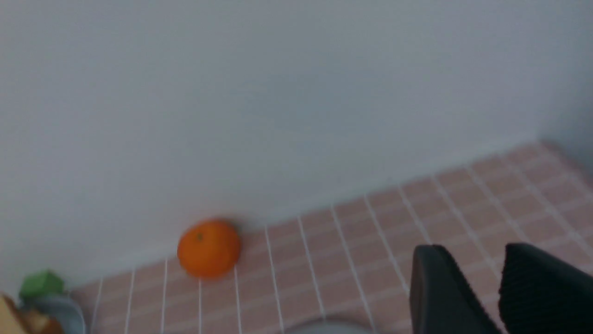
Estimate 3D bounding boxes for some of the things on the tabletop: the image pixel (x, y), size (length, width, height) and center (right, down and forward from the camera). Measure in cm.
orange fruit: [210, 249], [7.7, 5.6, 6.1], [-10.7, 11.5, 54.6] cm

